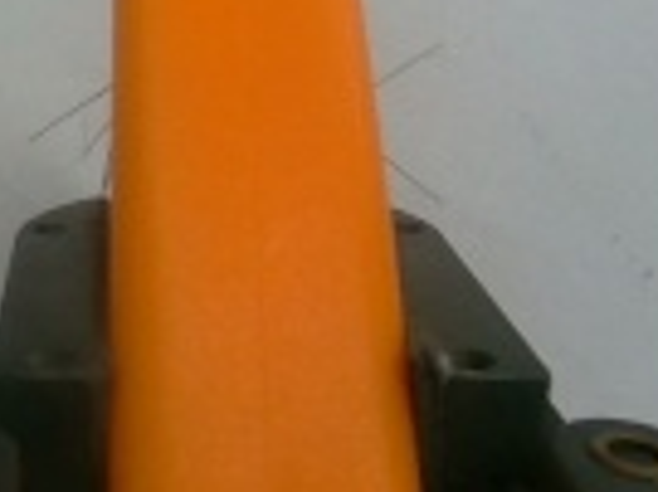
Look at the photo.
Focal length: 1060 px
* **3D distance between point column 143, row 445 and point column 597, row 85:** 18.6 centimetres
* **point column 597, row 85 or point column 241, row 143 nearer camera:** Point column 241, row 143
* **deeper of point column 265, row 148 and point column 475, row 202:** Point column 475, row 202
* **point column 333, row 372 depth estimate:** 8.0 centimetres
* **point column 143, row 445 z distance from camera:** 7.6 centimetres
* **point column 616, row 187 z distance from camera:** 22.8 centimetres
* **point column 616, row 187–point column 265, row 148 distance:** 15.4 centimetres
